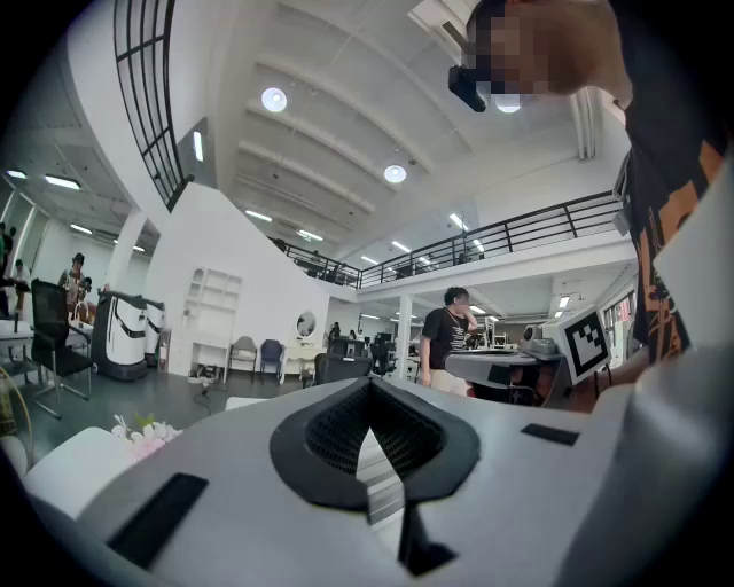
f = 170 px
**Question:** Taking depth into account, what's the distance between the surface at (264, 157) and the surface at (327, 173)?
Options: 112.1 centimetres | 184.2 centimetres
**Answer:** 184.2 centimetres

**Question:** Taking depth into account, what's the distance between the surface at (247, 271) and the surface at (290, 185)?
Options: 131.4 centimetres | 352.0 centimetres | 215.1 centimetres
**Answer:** 352.0 centimetres

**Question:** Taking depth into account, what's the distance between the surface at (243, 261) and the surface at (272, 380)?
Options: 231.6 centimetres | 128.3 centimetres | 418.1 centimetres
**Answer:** 231.6 centimetres

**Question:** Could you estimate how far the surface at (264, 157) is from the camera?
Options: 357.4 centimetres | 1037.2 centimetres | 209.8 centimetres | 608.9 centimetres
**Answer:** 357.4 centimetres

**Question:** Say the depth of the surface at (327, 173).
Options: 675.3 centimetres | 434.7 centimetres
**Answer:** 434.7 centimetres

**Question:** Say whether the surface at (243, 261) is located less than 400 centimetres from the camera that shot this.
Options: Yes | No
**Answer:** Yes

